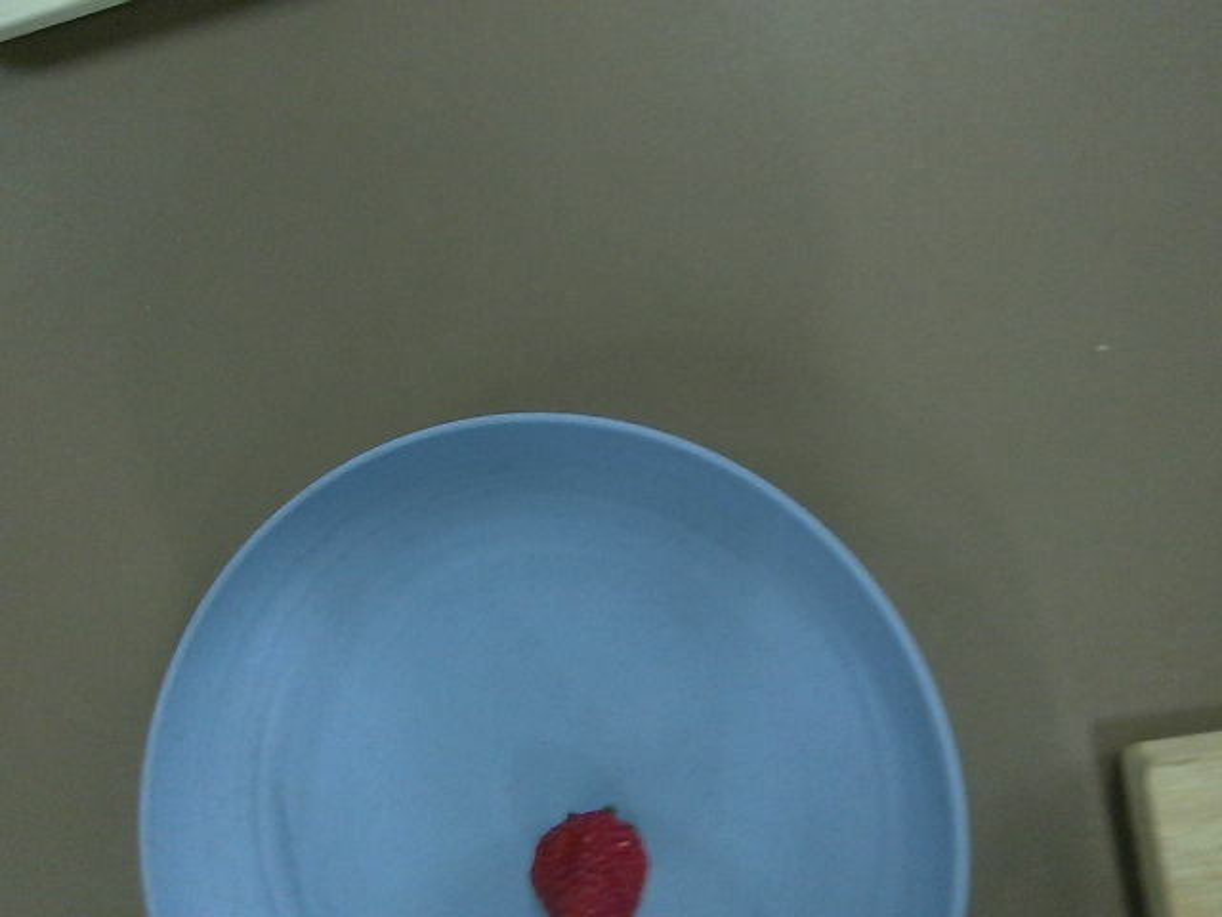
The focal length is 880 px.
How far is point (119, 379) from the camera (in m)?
0.255
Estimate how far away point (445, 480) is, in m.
0.227
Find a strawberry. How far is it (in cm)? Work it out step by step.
Position in the image: (592, 864)
Opposite edges: (533, 862), (646, 862)
Apparent size = 646 - 533 = 113 px
True size ≈ 2.9 cm
Distance from the camera = focal length · true size / apparent size = 880 · 2.9 / 113 = 22.6 cm
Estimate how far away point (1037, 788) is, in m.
0.218
